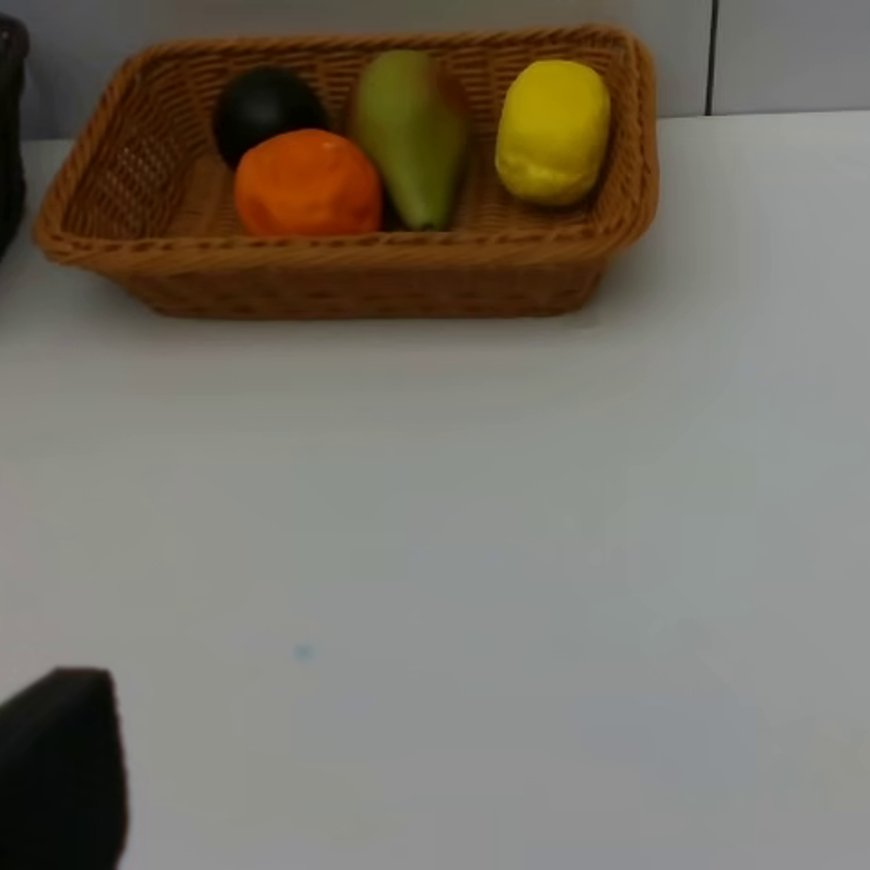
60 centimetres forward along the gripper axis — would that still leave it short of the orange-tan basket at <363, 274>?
No

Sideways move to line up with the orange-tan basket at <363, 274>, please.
Left 7.7 centimetres

